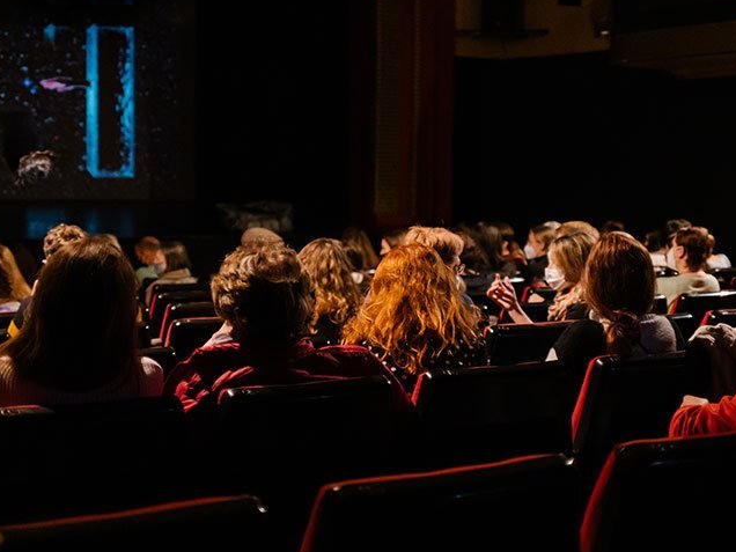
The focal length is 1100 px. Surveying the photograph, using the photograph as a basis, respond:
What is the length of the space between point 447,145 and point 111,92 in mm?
3650

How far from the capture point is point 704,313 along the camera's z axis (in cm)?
438

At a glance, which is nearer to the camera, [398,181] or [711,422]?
[711,422]

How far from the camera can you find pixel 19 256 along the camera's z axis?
21.8ft

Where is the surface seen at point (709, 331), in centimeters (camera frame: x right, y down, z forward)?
(83, 13, 264)

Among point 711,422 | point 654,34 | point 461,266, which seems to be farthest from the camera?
point 654,34

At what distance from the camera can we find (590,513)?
1713mm

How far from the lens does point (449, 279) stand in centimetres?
303

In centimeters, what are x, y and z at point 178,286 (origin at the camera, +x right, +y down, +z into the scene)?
(-100, 5, 580)

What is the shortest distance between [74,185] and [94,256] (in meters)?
9.89

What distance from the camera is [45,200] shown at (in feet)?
38.3

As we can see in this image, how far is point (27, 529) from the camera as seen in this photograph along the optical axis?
1.23 metres

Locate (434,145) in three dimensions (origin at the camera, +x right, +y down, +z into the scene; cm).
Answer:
(70, -138, 1154)

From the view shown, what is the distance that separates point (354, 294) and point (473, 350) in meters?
0.88

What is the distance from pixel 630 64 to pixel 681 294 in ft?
22.6

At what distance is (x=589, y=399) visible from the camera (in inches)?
99.5

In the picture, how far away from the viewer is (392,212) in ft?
37.7

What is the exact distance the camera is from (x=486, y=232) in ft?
21.7

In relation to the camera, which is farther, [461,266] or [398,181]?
[398,181]

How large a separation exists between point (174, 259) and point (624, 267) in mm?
4240

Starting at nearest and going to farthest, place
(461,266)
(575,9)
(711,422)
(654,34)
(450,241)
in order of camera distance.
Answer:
1. (711,422)
2. (450,241)
3. (461,266)
4. (654,34)
5. (575,9)

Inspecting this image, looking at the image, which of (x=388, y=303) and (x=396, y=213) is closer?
(x=388, y=303)

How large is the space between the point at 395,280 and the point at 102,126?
9399 mm
